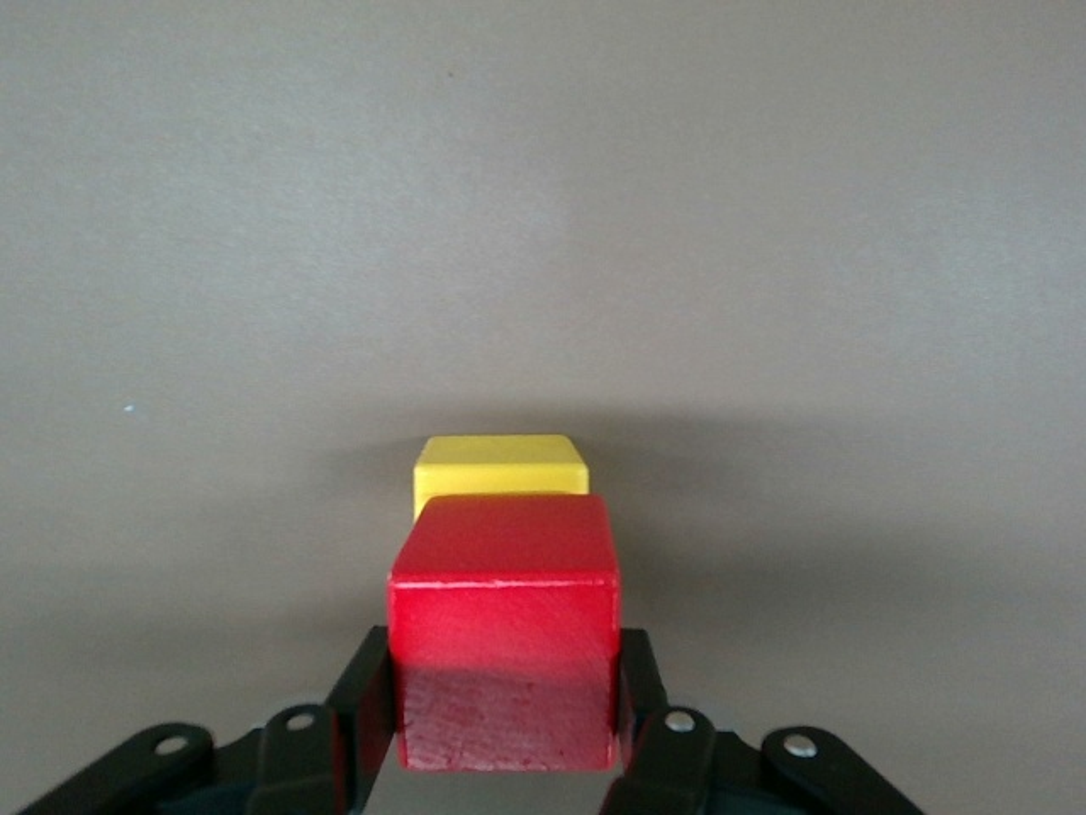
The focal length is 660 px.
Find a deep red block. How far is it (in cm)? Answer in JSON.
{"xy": [504, 578], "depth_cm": 14.2}
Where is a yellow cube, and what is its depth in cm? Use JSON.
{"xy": [501, 467], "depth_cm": 19.1}
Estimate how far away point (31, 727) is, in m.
0.234
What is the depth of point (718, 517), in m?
0.244
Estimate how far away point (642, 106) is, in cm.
22.1
